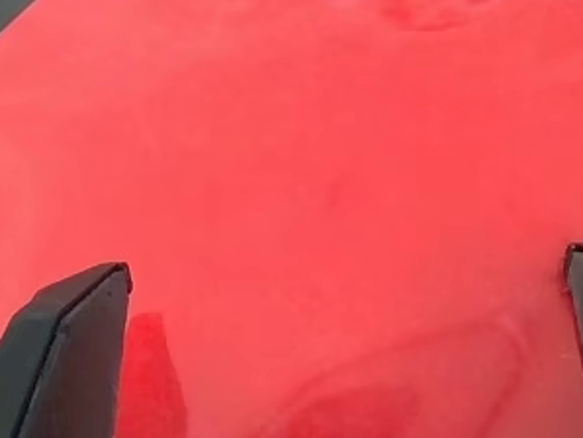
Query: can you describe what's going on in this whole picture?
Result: a glossy red surface fills almost the entire view, with some darker red patches and faint reflections on it. dark gripper fingers poke in at the left and right edges, and a bit of dark grey shows in the top left corner.
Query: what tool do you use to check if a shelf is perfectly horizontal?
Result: a spirit level
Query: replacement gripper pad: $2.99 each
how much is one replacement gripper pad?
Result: one replacement gripper pad costs $2.99.
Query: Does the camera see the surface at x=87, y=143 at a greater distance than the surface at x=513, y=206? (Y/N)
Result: Y.
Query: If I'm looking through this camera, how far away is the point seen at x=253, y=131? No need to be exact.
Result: Close to 15 centimetres.
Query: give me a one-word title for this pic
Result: crimson
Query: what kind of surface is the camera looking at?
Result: a smooth, shiny red surface
